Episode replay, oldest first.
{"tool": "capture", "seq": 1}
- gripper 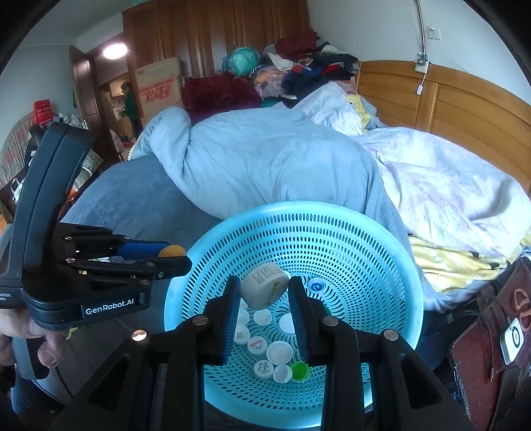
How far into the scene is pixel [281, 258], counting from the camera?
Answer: I'd say 40.8 centimetres.
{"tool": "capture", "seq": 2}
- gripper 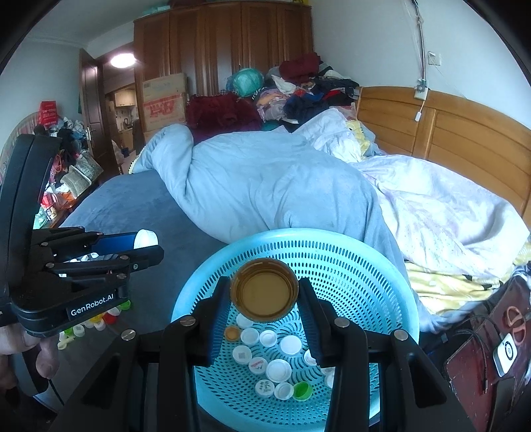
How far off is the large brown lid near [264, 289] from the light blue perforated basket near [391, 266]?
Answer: Estimated: 28.2 centimetres.
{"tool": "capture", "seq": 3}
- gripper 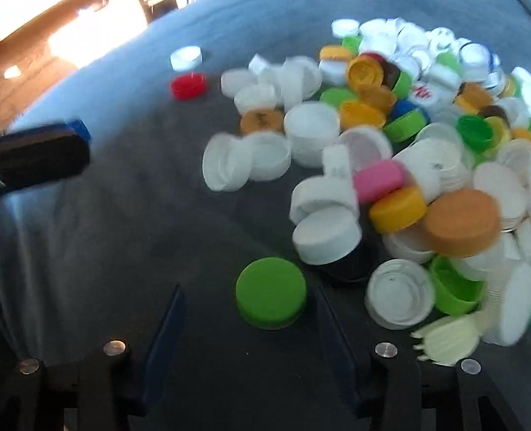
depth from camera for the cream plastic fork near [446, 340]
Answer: About 10.5 centimetres.
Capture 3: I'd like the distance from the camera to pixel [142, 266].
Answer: About 15.9 centimetres from the camera.
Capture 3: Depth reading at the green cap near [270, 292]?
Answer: Roughly 11.9 centimetres.
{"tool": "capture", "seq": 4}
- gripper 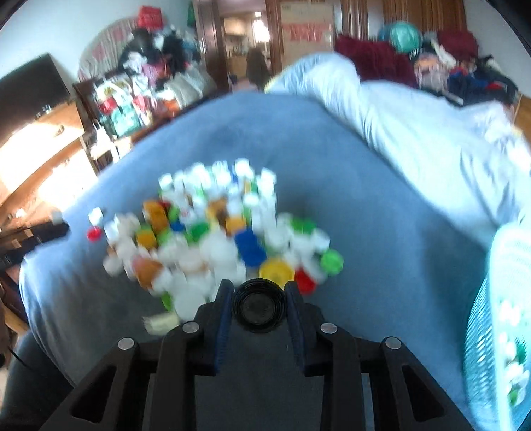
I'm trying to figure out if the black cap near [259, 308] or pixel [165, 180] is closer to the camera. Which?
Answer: It looks like the black cap near [259, 308] is nearer.
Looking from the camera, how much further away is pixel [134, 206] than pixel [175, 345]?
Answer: By about 34.1 centimetres.
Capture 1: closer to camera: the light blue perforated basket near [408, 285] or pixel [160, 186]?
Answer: Closer: the light blue perforated basket near [408, 285]
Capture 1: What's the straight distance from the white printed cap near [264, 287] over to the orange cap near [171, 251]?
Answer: The distance is about 11.7 centimetres.
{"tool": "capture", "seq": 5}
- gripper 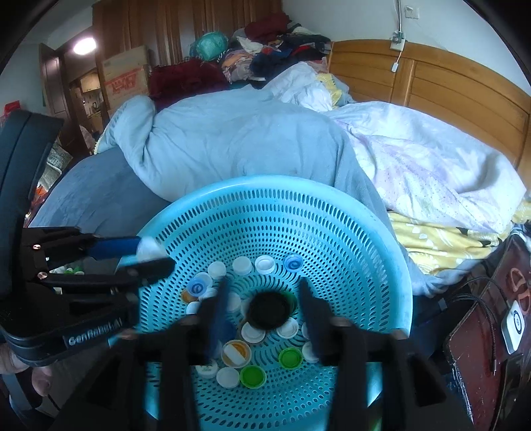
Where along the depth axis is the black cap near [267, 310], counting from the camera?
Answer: 27.3 centimetres from the camera.
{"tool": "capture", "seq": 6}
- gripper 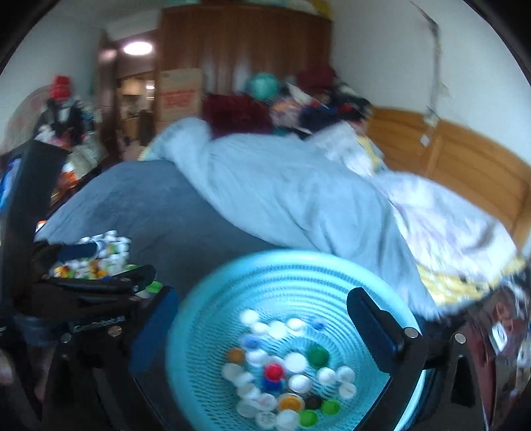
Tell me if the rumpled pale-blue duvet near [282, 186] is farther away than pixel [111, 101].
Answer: no
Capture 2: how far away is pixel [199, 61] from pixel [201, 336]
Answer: Around 231.6 centimetres, point to point.
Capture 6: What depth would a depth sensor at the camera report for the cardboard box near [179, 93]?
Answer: About 138.1 centimetres.
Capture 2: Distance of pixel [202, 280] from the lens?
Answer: 32.3 centimetres or so.
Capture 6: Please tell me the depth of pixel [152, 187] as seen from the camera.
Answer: Roughly 84.6 centimetres.
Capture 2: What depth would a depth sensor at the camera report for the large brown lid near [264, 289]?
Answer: Approximately 11.1 centimetres.
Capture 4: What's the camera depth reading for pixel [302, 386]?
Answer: It's 16.8 centimetres away.
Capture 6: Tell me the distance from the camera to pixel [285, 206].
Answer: The camera is 64.3 centimetres from pixel [285, 206].
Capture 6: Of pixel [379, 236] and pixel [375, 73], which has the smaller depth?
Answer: Pixel [379, 236] is closer to the camera.
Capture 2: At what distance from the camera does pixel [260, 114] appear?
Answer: Pixel [260, 114] sits about 157.3 centimetres away.
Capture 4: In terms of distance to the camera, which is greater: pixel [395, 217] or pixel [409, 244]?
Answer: Looks like pixel [395, 217].
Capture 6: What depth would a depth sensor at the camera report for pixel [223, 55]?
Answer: The depth is 150.3 centimetres.
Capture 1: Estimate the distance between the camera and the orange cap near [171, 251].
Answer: 18.4 centimetres from the camera.
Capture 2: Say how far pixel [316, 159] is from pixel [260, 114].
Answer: Roughly 106.8 centimetres in a straight line.
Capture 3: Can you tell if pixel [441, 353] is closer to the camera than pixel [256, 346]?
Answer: yes
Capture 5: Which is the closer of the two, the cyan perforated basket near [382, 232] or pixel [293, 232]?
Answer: The cyan perforated basket near [382, 232], I think.
